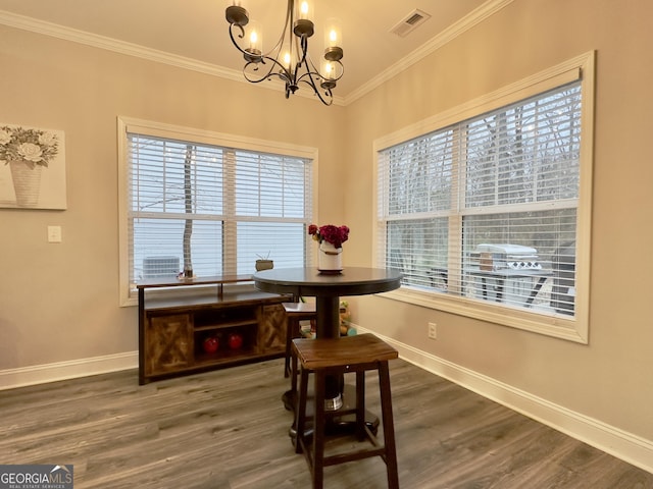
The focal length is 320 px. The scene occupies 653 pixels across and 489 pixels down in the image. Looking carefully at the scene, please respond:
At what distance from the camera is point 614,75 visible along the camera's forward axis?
5.45 feet

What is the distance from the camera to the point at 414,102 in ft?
9.42

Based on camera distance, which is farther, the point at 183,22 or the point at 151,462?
the point at 183,22

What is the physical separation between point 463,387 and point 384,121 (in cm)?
252

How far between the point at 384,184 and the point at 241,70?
182 cm

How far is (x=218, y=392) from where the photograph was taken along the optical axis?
2311mm

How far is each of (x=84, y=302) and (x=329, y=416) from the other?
2.21m

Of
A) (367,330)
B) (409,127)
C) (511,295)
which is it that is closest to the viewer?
(511,295)

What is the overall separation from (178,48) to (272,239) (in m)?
1.94

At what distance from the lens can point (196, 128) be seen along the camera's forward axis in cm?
299

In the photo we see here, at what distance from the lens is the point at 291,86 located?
1.92 meters

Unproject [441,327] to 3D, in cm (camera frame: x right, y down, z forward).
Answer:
(95, 69, 262)

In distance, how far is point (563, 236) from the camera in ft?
6.25

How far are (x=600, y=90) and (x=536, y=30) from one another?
60cm

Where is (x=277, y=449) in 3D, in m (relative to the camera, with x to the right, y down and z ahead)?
(-0.26, 1.08, 1.68)

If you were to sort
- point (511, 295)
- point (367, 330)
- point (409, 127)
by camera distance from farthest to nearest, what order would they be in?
1. point (367, 330)
2. point (409, 127)
3. point (511, 295)

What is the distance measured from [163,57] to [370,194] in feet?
7.59

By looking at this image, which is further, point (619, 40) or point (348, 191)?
point (348, 191)

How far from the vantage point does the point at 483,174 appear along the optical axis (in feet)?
7.72

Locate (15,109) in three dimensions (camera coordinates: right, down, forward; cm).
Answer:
(-231, -101, 237)

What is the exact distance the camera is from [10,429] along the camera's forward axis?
184 centimetres

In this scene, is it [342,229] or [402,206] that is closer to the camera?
[342,229]

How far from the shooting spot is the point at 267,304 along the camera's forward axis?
9.40 feet
